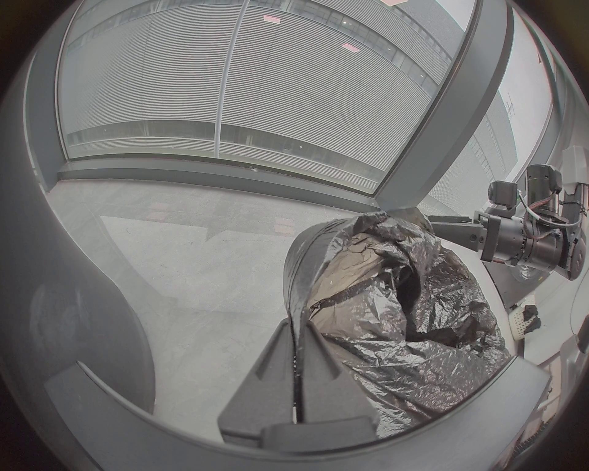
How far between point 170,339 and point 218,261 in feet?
0.566

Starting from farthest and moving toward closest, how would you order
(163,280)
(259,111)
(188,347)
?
(259,111)
(163,280)
(188,347)

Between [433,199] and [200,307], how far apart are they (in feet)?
3.681

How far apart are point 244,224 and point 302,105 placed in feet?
1.246

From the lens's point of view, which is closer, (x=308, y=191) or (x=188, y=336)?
(x=188, y=336)

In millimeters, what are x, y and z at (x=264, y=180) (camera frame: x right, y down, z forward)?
(-93, -172, 471)

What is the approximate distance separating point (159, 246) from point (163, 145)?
14.22 inches

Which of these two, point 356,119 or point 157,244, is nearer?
point 157,244

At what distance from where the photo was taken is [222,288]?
27.9 cm

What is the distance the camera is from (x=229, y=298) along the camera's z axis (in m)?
0.272

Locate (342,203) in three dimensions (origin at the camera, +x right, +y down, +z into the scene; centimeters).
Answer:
(17.5, -12.3, 57.2)

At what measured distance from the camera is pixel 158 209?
0.332 m

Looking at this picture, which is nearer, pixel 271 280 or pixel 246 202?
pixel 271 280

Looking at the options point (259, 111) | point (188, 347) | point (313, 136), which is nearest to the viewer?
point (188, 347)

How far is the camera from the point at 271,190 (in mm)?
491

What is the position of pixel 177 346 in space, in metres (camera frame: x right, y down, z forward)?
(-0.186, 0.175, 0.187)

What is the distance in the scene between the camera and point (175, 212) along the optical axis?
34.7cm

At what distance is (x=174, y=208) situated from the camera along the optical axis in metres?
0.352

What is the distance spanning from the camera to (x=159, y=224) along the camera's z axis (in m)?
0.311

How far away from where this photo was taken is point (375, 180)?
608 millimetres

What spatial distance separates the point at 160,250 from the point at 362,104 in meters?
0.671

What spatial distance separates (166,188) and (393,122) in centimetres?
76.5

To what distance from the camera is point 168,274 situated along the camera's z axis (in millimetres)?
255
